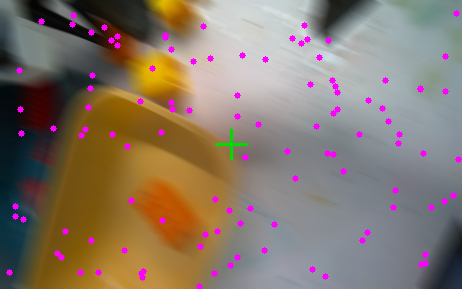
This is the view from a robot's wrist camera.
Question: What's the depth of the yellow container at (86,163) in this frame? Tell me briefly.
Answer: Looking through the camera, the yellow container at (86,163) is about 16.8cm away.

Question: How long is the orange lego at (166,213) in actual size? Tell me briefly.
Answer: From one end to the other, the orange lego at (166,213) is roughly 6.2cm.

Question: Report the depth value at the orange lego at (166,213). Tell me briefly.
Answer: From the lens, the orange lego at (166,213) is about 17.2cm away.

